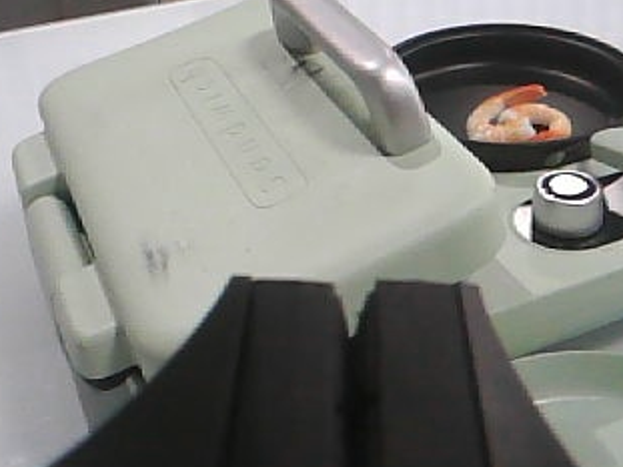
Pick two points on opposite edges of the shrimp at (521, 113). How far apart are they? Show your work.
True size ≈ 5.3 cm
Opposite edges: (471, 113), (561, 113)
Apparent size = 561 − 471 = 90 px
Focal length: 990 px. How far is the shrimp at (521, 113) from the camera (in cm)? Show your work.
Distance = focal length × true size ÷ apparent size = 990 × 5.3 ÷ 90 = 58.3 cm
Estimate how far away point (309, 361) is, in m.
0.098
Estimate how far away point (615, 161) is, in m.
0.479
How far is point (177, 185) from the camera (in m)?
0.448
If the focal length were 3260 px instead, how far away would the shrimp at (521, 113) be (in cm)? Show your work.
Distance = focal length × true size ÷ apparent size = 3260 × 5.3 ÷ 90 = 192.0 cm
